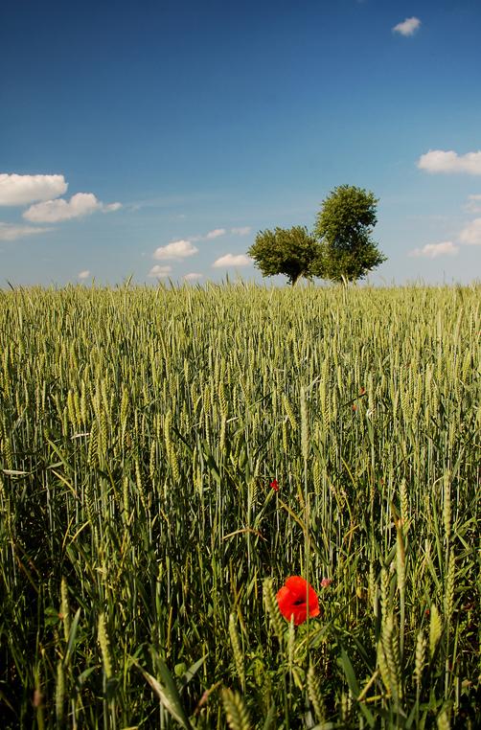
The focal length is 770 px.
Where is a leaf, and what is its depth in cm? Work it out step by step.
Location: (72, 637)
Opposite edges: (64, 666), (79, 608)
Apparent size = sqrt((79 - 64)^2 + (666 - 608)^2) = 60 px
Real size ≈ 8.3 cm
Depth = focal length * real size / apparent size = 770 * 8.3 / 60 = 106.5 cm
